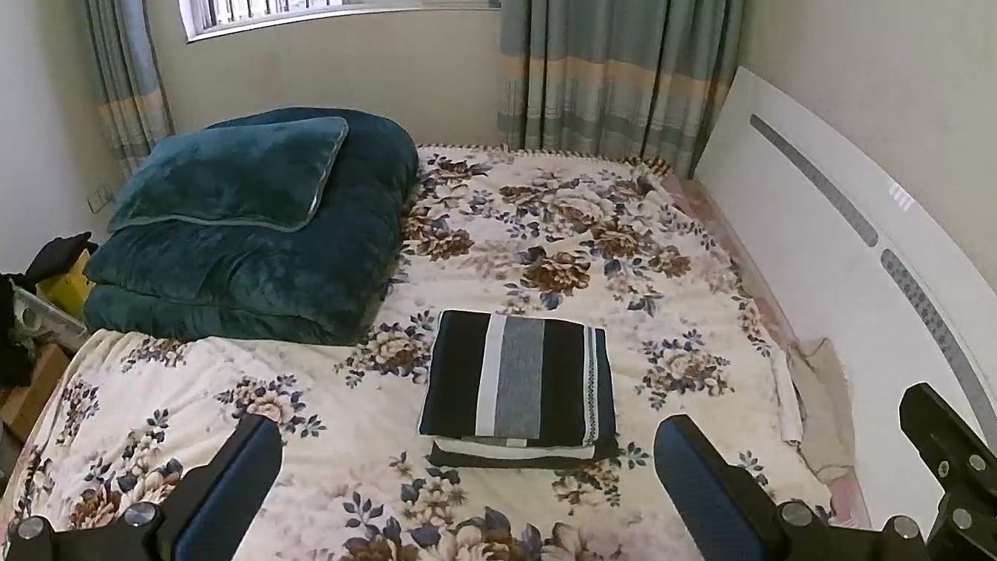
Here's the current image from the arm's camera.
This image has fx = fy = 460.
[request] Edge to edge, how wide is the folded striped garment?
A. 0.13 metres
B. 0.56 metres
C. 0.06 metres
D. 0.27 metres
[reply] D. 0.27 metres
[request] Now determine: the folded teal quilt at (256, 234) or the floral bedspread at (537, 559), which is farther from the camera?
A. the folded teal quilt
B. the floral bedspread
[reply] A. the folded teal quilt
[request] distance from camera to the folded striped garment?
A. 0.38 metres
B. 0.64 metres
[reply] B. 0.64 metres
